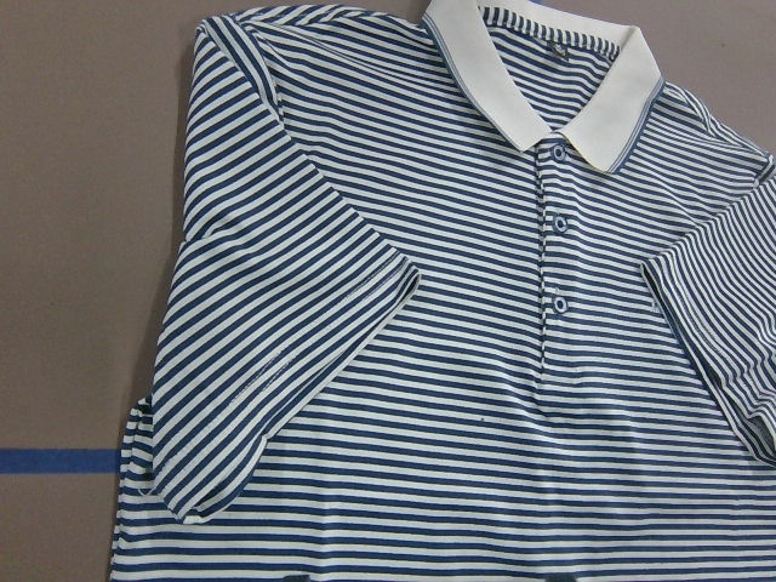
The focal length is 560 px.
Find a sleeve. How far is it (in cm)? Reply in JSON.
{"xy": [286, 284], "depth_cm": 27.8}
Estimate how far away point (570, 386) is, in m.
0.33
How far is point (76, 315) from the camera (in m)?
0.25
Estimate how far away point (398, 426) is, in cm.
28.9
